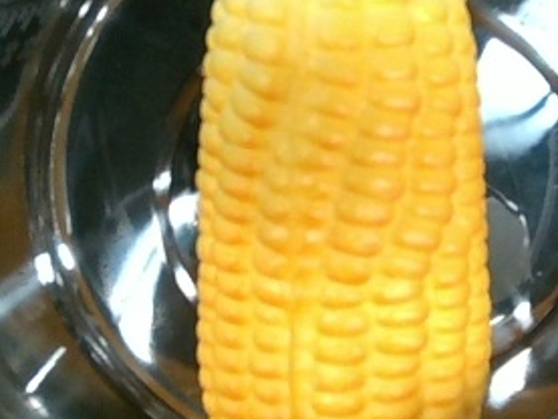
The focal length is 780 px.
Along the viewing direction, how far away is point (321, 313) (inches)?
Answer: 4.5 in
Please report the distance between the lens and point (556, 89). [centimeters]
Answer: 20.9 cm
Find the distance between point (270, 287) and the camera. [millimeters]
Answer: 115 mm
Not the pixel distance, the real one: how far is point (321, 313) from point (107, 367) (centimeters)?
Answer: 11.9 cm
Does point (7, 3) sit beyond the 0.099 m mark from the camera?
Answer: yes
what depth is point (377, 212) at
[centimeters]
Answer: 10.8 cm
